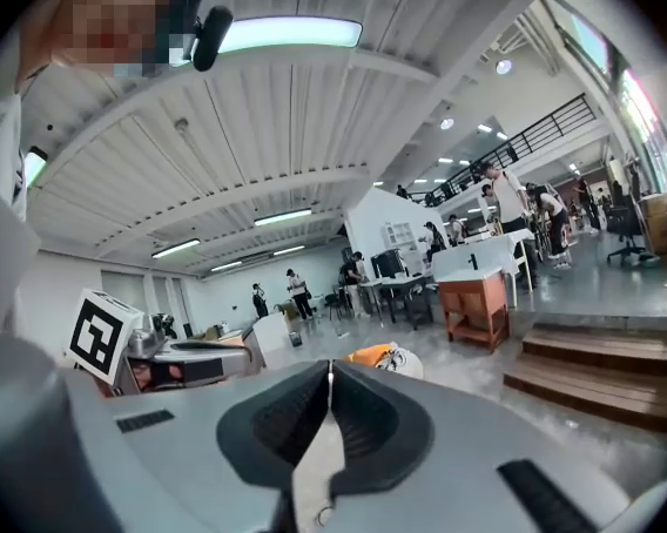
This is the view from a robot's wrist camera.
Identify whichever of the spot at (374, 173) and the spot at (342, 325) lies farther from the camera. Answer in JSON.
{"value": "spot at (342, 325)"}
Between the spot at (221, 263) and the spot at (417, 223), what's closest to the camera? Answer in JSON.
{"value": "spot at (221, 263)"}
For this image, determine the depth of the spot at (311, 179). In meters, please. Answer in JSON.
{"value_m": 2.82}
Between the spot at (417, 223) and the spot at (311, 179), what's the distance in meters? Answer in JSON.
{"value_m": 4.34}
depth from camera for the spot at (492, 323)
In meters, please. Answer in JSON.
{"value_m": 1.37}
what is distance of the spot at (475, 346) to the camera
In meters, please. Answer in JSON.
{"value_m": 1.54}
